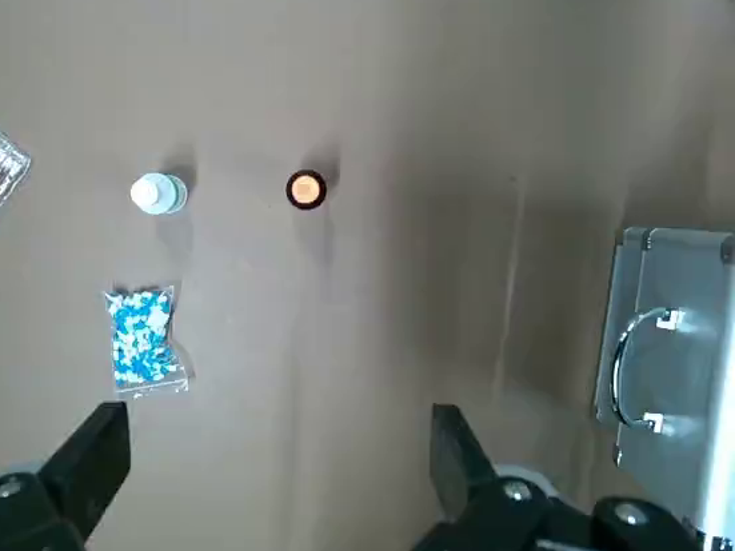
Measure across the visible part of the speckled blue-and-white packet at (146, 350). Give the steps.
Real span ~ 12.5 cm
Edge pixels: (138, 292), (152, 388)
Span in pixels = sqrt((152 - 138)**2 + (388 - 292)**2) = 97 px
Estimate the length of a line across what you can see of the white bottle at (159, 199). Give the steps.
Real span ~ 4.4 cm
Edge pixels: (159, 174), (159, 214)
Span in pixels = 214 - 174 = 40 px
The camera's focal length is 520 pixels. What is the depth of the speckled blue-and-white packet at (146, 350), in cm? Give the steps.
Depth = focal length * real span / span in pixels = 520 * 12.5 / 97 = 67.0 cm
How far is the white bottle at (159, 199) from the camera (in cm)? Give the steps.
Depth = focal length * real span / span in pixels = 520 * 4.4 / 40 = 57.2 cm
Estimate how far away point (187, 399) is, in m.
0.662
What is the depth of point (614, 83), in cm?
62.6
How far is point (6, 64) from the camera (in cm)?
62.9
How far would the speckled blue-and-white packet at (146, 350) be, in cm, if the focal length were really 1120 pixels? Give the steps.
Depth = focal length * real span / span in pixels = 1120 * 12.5 / 97 = 144.3 cm
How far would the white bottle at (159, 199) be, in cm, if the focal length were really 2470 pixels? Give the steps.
Depth = focal length * real span / span in pixels = 2470 * 4.4 / 40 = 271.7 cm
